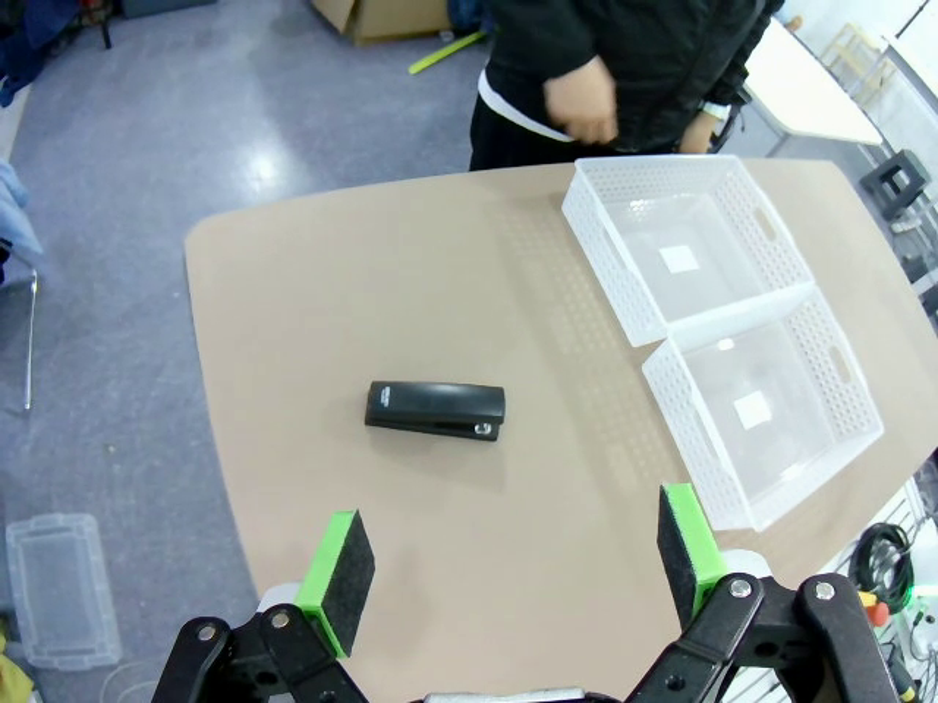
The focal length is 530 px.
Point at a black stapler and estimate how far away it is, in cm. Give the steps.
Pixel: (434, 409)
Edge pixels: (368, 403), (503, 414)
Apparent span = sqrt((503 - 368)^2 + (414 - 403)^2) = 135 px
Physical span: about 11.2 cm
Distance from the camera = focal length * physical span / apparent span = 530 * 11.2 / 135 = 44.0 cm
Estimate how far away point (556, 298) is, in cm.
56.1
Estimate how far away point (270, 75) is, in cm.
183.0
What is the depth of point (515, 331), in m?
0.531
